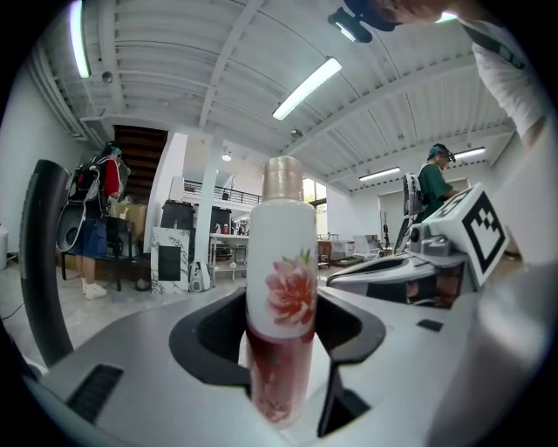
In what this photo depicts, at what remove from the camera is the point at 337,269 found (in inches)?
138.63

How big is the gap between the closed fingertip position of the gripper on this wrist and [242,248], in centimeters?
253.4

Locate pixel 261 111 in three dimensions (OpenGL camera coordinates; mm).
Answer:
(-314, 2038, -1958)

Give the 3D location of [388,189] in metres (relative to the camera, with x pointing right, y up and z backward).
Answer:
(4.130, 1.301, -4.035)

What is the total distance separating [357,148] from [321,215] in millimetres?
3657

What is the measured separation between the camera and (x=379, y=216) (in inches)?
170.11

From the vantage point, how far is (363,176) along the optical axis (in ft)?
11.219

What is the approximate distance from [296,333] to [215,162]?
8.963ft

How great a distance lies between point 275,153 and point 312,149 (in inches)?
37.05

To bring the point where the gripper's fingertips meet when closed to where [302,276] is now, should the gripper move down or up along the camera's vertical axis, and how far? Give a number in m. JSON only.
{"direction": "up", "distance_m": 0.024}

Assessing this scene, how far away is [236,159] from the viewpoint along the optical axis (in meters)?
6.669

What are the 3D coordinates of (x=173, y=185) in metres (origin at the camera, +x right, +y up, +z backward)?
(-2.751, 0.996, -2.840)

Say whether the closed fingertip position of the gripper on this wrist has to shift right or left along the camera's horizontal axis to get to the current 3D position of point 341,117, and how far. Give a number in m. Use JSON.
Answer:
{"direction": "right", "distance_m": 1.061}

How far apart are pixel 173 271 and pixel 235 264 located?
1.094 meters

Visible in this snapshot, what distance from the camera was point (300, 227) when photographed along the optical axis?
0.235 feet

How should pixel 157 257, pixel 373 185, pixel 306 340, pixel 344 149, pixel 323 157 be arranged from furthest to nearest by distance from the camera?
pixel 373 185 → pixel 323 157 → pixel 344 149 → pixel 157 257 → pixel 306 340

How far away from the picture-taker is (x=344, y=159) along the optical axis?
321.0 cm

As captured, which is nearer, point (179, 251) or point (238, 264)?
point (179, 251)

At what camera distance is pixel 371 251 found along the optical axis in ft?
9.049

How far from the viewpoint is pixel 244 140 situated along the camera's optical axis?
2593 millimetres

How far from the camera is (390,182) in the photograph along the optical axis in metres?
3.949

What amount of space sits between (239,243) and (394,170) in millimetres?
4156

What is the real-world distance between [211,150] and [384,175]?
520.6 cm

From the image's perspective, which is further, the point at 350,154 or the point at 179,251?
the point at 350,154

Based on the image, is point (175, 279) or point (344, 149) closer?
point (175, 279)

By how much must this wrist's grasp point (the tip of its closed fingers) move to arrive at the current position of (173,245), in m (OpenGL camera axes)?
(-1.317, -0.225, -1.280)

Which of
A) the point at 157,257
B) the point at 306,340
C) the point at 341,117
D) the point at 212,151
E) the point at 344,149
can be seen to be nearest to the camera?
the point at 306,340
